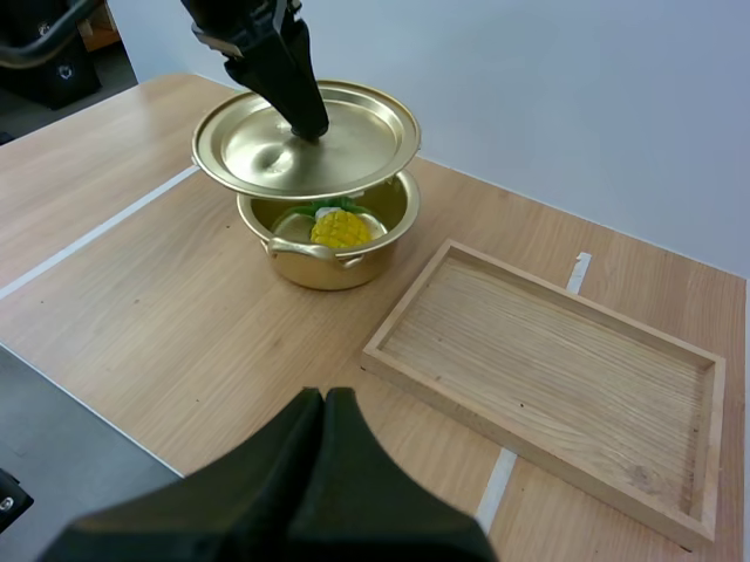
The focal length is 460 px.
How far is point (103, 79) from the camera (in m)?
2.144
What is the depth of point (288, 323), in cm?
40.0
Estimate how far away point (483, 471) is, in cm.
32.5
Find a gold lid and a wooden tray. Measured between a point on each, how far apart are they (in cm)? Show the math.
Gold lid: pixel (246, 146), depth ≈ 34.2 cm
Wooden tray: pixel (611, 403), depth ≈ 35.8 cm
Offset in the image plane ≈ 34.7 cm
Depth offset = 35.8 - 34.2 = 1.6 cm
Straight-line distance = sqrt(offset in the image plane^2 + depth offset^2) = sqrt(34.7^2 + 1.6^2) = 34.7 cm
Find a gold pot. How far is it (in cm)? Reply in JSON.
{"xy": [389, 204], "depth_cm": 46.0}
